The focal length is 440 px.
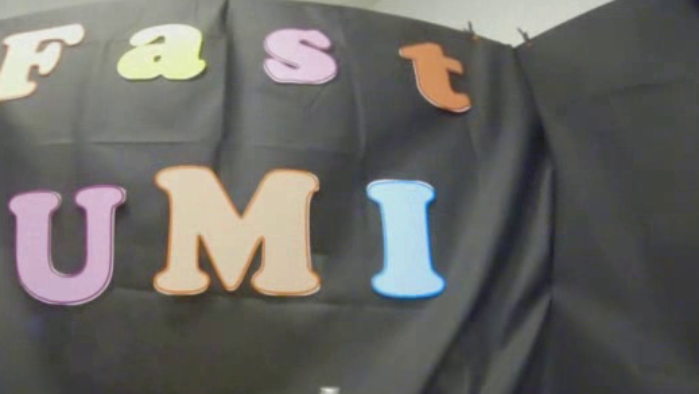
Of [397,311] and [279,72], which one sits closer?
[397,311]

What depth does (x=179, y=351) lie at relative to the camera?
0.800 metres

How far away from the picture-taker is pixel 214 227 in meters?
0.908

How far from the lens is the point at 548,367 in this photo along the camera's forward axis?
87.5 cm

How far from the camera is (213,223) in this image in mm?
911

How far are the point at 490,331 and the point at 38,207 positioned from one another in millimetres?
1097

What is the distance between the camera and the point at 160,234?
887 millimetres

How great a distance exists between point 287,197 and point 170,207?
257mm

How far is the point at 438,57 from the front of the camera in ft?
3.995

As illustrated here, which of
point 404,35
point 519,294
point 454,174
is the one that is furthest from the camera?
point 404,35

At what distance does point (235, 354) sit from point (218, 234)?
0.293 m

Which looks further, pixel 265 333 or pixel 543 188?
pixel 543 188

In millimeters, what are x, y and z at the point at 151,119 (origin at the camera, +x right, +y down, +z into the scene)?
(-455, -239, 1000)

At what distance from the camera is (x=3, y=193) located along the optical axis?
0.877 meters

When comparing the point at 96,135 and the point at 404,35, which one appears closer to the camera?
the point at 96,135

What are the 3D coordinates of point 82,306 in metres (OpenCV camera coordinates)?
(-0.573, 0.255, 0.800)

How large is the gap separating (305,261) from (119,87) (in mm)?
708

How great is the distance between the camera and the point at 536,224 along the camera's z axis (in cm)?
100.5

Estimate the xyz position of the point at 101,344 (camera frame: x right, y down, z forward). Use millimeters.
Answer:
(-520, 346, 776)

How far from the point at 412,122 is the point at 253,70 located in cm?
41.3

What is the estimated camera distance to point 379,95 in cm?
111.8

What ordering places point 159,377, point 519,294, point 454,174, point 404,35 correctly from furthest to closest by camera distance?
point 404,35 > point 454,174 > point 519,294 > point 159,377

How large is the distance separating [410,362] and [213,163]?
646 millimetres
